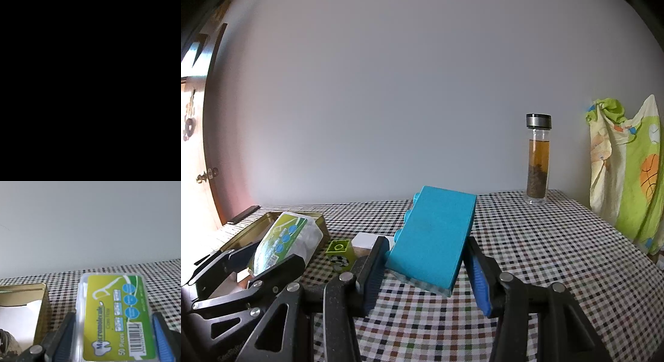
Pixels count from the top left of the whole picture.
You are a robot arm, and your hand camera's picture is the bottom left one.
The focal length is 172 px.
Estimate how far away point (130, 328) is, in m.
0.102
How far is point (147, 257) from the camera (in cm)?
53.8
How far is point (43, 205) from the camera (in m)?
0.408
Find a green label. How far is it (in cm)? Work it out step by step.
Location: (113, 322)
Opposite edges: (85, 317), (149, 317)
Span in pixels = 149 - 85 = 64 px
True span ≈ 4.2 cm
Depth = focal length * true span / span in pixels = 172 * 4.2 / 64 = 11.3 cm
